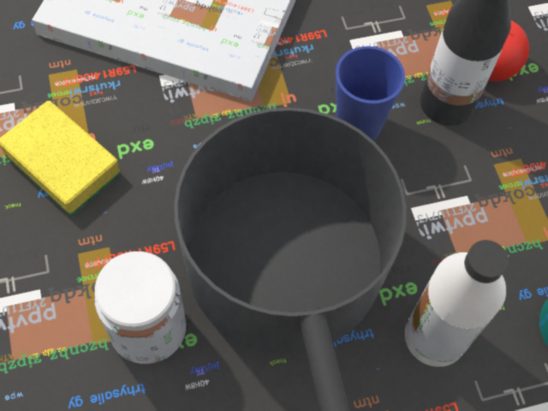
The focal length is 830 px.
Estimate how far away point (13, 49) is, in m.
0.918
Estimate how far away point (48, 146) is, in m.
0.830
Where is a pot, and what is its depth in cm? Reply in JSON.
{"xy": [289, 233], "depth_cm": 82.4}
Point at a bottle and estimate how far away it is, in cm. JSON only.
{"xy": [457, 304], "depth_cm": 64.9}
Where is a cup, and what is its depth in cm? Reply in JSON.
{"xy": [367, 83], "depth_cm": 85.8}
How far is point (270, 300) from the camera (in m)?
0.792
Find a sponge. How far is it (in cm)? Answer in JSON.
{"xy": [60, 157], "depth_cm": 82.4}
